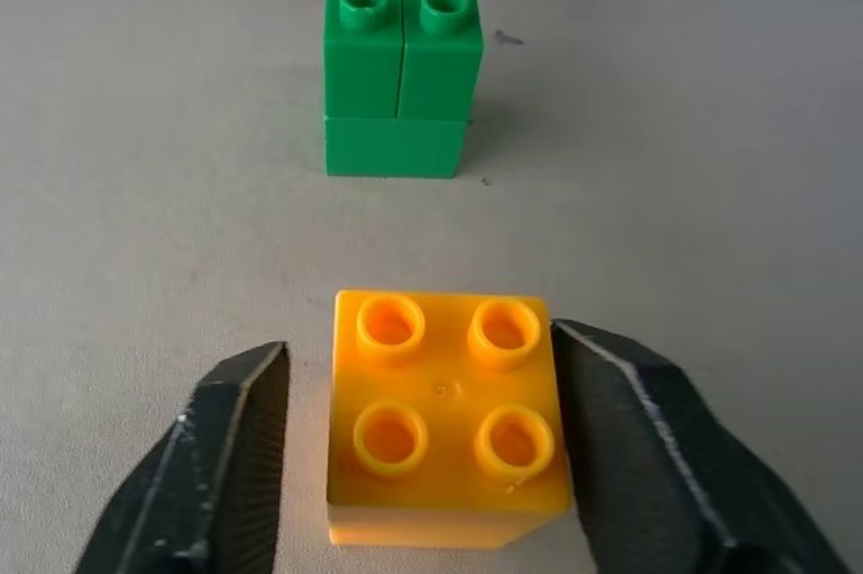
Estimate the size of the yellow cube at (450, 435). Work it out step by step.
Physical span ≈ 4.0 cm
Edge pixels: (448, 546), (454, 293)
Span in the image = √((454 - 448)² + (546 - 293)²) = 253 px
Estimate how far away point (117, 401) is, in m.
0.117
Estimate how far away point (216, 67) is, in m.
0.159
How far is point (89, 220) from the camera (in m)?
0.136
